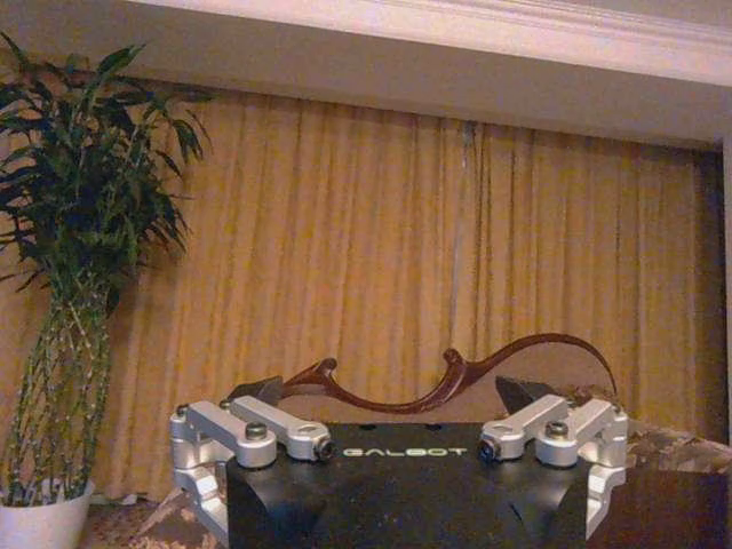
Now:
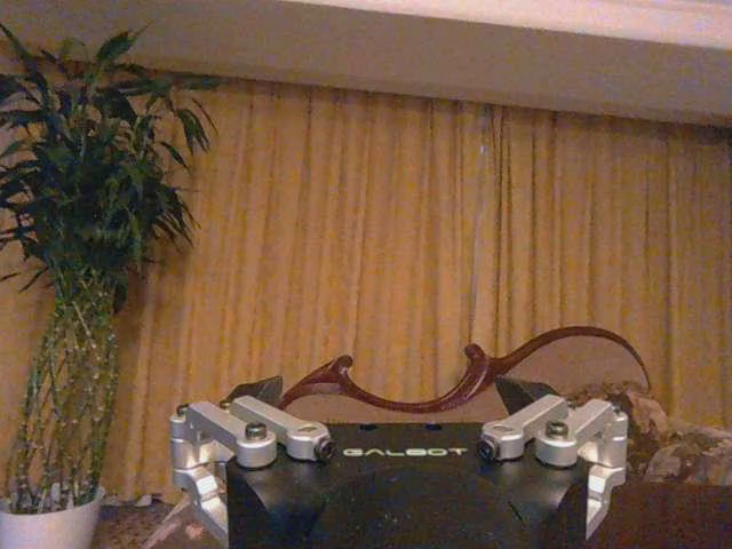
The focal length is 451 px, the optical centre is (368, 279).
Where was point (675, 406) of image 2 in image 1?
[639, 409]
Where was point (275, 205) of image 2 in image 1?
[264, 213]
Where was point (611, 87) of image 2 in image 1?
[584, 109]
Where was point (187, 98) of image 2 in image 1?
[182, 110]
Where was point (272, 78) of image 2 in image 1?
[264, 91]
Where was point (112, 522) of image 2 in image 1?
[98, 519]
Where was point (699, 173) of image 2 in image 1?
[666, 191]
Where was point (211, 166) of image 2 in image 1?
[204, 174]
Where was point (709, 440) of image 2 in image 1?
[665, 440]
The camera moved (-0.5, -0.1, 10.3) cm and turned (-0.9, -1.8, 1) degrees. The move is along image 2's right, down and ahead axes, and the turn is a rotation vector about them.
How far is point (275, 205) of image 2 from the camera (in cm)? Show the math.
Match in image 1: (264, 213)
Lens distortion: small
Without the rotation = (264, 213) rotated by (0.9, 1.8, -1) degrees = (277, 208)
Disparity in y = 208 - 205 = 3 px, too small to triangulate
Depth ~ 243.9 cm
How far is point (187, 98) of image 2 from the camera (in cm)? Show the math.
Match in image 1: (182, 110)
Lens distortion: small
Without the rotation = (182, 110) rotated by (0.9, 1.8, -1) degrees = (194, 107)
Disparity in y = 107 - 98 = 9 px, too small to triangulate
Depth ~ 244.7 cm
